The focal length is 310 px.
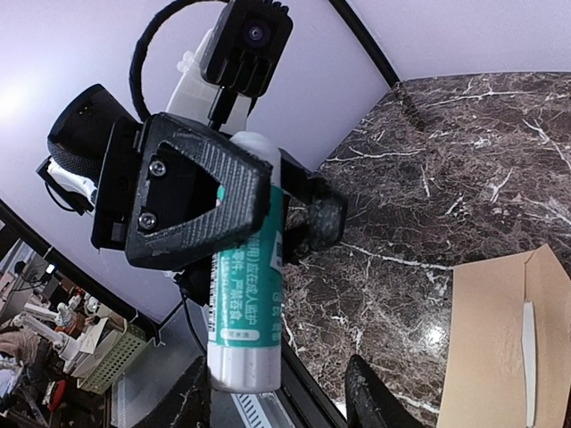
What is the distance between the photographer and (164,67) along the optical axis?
0.621 meters

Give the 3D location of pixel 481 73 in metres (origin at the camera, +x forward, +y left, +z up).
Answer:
(0.578, -0.498, 0.344)

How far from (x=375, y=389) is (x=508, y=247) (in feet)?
1.131

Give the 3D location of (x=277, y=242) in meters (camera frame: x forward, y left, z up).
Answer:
(0.095, 0.000, -0.008)

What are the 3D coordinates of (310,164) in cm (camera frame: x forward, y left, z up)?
(83.0, -9.2, 13.7)

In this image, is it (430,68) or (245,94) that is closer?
(245,94)

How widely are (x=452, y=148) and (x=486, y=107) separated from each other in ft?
0.427

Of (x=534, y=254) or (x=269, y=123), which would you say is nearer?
(x=534, y=254)

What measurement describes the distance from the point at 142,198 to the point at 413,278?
362 mm

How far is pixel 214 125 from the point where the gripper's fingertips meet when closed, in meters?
0.124

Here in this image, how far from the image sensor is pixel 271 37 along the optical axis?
0.140 metres

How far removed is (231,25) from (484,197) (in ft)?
1.324

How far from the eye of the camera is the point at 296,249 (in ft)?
0.328

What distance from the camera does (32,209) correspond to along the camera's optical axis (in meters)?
0.568

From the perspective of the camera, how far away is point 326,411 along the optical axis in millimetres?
321

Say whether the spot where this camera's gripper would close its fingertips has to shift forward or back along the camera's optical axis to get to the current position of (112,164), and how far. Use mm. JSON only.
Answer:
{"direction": "forward", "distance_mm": 35}

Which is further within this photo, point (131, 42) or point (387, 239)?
point (131, 42)

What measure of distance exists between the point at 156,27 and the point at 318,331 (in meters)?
0.415

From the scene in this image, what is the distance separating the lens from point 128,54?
0.581m

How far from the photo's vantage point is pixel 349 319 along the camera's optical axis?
40.1 cm

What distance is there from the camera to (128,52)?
579mm

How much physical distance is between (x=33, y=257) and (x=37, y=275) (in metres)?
0.076

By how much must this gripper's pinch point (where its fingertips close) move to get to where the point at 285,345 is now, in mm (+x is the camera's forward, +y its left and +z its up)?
(351, -12, -150)

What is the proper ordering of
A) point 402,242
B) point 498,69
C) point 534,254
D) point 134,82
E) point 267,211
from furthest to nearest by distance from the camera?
point 498,69
point 402,242
point 534,254
point 134,82
point 267,211

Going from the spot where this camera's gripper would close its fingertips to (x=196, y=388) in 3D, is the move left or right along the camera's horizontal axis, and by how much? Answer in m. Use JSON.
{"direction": "left", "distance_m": 0.022}

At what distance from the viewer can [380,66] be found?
835 mm

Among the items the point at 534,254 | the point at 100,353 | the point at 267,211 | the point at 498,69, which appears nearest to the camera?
the point at 267,211
